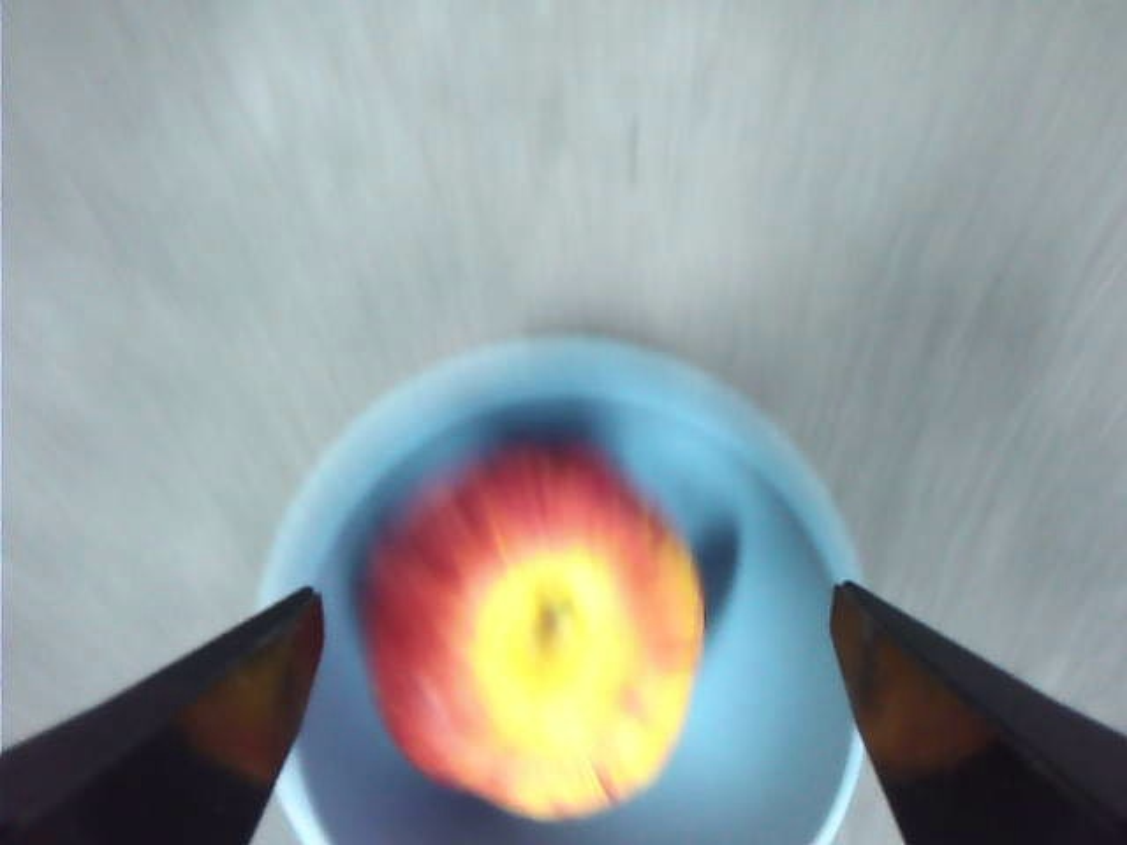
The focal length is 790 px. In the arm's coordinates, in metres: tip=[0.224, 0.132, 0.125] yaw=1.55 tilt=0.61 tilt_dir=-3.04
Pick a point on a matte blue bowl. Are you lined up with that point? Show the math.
Matte blue bowl: pixel (775, 742)
Spot straight below the gripper: (595, 611)
Gap right in the image ≈ 0.041 m
Gap up in the image ≈ -0.028 m
Image right, in the arm's axes = (cos(yaw), sin(yaw)) = (cos(1.55), sin(1.55)) = (0.021, 1.000)
Image up, in the arm's axes = (-sin(yaw), cos(yaw)) = (-1.000, 0.021)
Move = gap right × image right + gap up × image up = 0.041 × (0.021, 1.000) + (-0.028) × (-1.000, 0.021) = (0.029, 0.040) m
Target = tip + move = (0.224, 0.132) + (0.029, 0.040) = (0.253, 0.172) m
Distance to move = √(0.029² + 0.040²) = 0.049 m
Lined up (within 0.02 m)? 0.049 ≥ 0.02, so no
